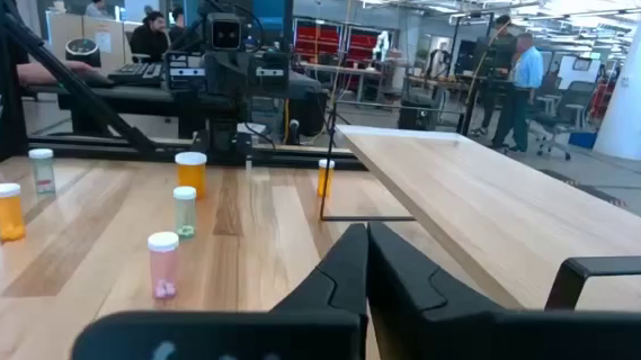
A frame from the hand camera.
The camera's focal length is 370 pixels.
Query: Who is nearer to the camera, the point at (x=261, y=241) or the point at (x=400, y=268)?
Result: The point at (x=400, y=268)
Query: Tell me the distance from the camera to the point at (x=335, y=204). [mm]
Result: 620 mm
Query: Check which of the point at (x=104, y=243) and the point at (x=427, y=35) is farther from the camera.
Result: The point at (x=427, y=35)
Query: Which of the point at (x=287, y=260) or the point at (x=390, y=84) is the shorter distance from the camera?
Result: The point at (x=287, y=260)
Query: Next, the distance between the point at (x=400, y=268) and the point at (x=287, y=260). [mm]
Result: 384 mm
